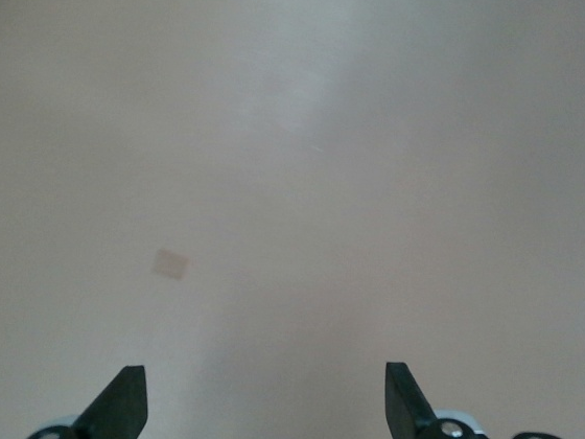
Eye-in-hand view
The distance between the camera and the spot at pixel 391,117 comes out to 15.4 inches.
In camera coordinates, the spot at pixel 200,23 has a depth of 15.1 inches.
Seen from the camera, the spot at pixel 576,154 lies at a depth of 15.6 inches.
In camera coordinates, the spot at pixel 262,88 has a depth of 15.2 inches.
